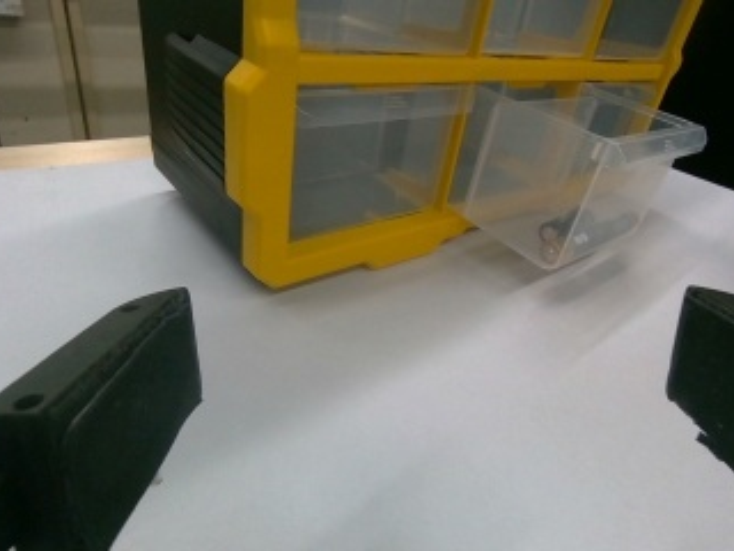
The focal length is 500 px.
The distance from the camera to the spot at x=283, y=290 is 10.7 in.
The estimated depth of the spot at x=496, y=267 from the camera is 12.8 in.
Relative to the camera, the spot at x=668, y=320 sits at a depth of 11.9 in.
